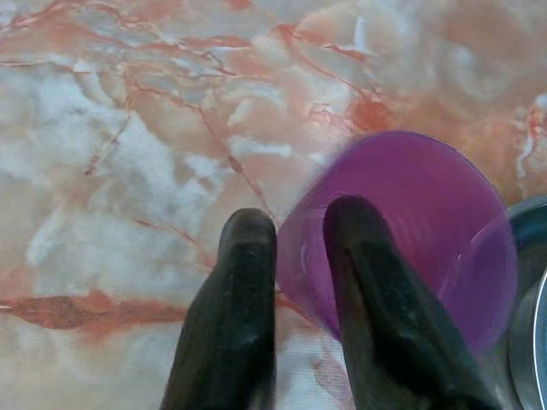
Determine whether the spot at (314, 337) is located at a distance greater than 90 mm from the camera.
yes
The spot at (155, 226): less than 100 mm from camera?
no
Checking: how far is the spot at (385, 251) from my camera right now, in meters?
I'd estimate 0.074 m.
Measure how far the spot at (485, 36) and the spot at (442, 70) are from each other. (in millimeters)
I get 52 mm.
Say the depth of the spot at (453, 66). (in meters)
I'd estimate 0.247 m.
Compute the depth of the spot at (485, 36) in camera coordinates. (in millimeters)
Somewhere near 259 mm.
